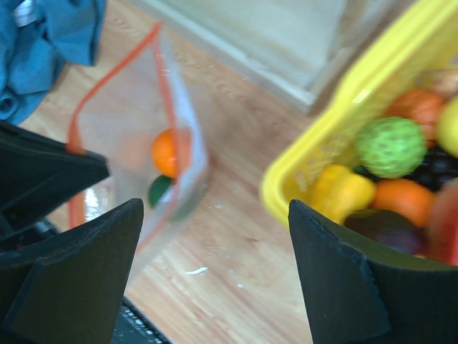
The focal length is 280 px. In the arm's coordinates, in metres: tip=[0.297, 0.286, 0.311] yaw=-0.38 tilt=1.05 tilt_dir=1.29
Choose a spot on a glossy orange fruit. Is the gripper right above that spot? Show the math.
Glossy orange fruit: at (164, 152)
Going straight down, the gripper lands at: (253, 214)
Gap right in the image ≈ -0.118 m
Gap up in the image ≈ 0.085 m
Image right, in the arm's axes = (cos(yaw), sin(yaw)) = (cos(-0.38), sin(-0.38)) = (0.929, -0.371)
Image up, in the arm's axes = (-sin(yaw), cos(yaw)) = (0.371, 0.929)
Move = gap right × image right + gap up × image up = -0.118 × (0.929, -0.371) + 0.085 × (0.371, 0.929) = (-0.078, 0.123) m
Target = tip + move = (0.297, 0.286) + (-0.078, 0.123) = (0.219, 0.409) m
Distance to move = √((-0.078)² + 0.123²) = 0.146 m
Lined up (within 0.02 m)? 0.146 ≥ 0.02, so no
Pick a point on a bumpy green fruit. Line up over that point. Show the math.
Bumpy green fruit: at (391, 148)
Going straight down, the gripper lands at: (253, 214)
Gap right in the image ≈ 0.168 m
Gap up in the image ≈ 0.073 m
Image right, in the arm's axes = (cos(yaw), sin(yaw)) = (cos(-0.38), sin(-0.38)) = (0.929, -0.371)
Image up, in the arm's axes = (-sin(yaw), cos(yaw)) = (0.371, 0.929)
Move = gap right × image right + gap up × image up = 0.168 × (0.929, -0.371) + 0.073 × (0.371, 0.929) = (0.183, 0.005) m
Target = tip + move = (0.297, 0.286) + (0.183, 0.005) = (0.480, 0.291) m
Distance to move = √(0.183² + 0.005²) = 0.183 m
Lined up already (within 0.02 m)? 0.183 ≥ 0.02, so no
